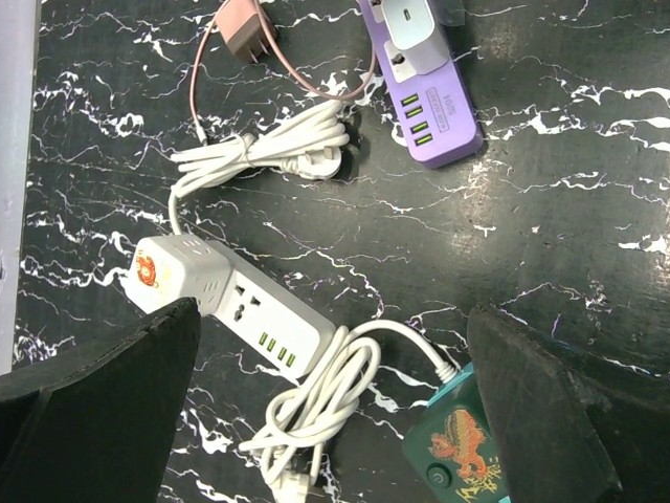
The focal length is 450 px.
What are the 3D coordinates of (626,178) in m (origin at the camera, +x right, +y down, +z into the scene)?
(0.192, -0.048, 0.293)

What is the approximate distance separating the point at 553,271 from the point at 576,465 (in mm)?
258

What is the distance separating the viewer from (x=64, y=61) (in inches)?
21.46

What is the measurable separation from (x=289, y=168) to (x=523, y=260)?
0.656 ft

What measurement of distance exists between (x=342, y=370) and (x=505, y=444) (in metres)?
0.257

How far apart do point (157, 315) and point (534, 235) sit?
273 mm

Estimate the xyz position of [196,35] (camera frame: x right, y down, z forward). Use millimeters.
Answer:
(-139, -216, 453)

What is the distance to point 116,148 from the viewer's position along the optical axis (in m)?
0.506

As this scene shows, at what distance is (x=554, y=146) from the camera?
312mm

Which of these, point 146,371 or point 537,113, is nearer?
point 146,371

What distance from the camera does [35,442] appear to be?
0.227 ft

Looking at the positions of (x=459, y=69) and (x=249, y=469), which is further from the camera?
(x=249, y=469)

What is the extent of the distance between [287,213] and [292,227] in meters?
0.014

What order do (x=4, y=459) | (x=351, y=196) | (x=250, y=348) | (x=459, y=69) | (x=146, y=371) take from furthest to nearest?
(x=250, y=348) → (x=351, y=196) → (x=459, y=69) → (x=146, y=371) → (x=4, y=459)

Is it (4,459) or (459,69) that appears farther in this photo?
(459,69)

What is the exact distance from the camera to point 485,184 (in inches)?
13.10

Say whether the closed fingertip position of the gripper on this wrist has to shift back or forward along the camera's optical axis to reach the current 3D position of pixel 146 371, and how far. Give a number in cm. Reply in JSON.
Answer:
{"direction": "back", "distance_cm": 4.1}

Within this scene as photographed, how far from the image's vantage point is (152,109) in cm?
48.1

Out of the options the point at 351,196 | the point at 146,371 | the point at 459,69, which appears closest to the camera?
the point at 146,371

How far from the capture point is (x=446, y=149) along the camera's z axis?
1.031ft

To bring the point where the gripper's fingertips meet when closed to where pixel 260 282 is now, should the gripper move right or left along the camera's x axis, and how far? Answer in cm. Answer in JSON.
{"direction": "left", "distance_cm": 6.4}

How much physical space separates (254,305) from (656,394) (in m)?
0.338

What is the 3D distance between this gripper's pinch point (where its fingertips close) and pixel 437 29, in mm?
214

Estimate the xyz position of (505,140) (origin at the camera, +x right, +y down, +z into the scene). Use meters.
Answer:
(0.123, -0.080, 0.327)

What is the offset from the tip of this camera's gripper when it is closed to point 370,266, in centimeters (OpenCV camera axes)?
(3.0, -0.7, 22.5)

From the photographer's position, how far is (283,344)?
377 mm

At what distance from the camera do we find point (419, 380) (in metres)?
0.356
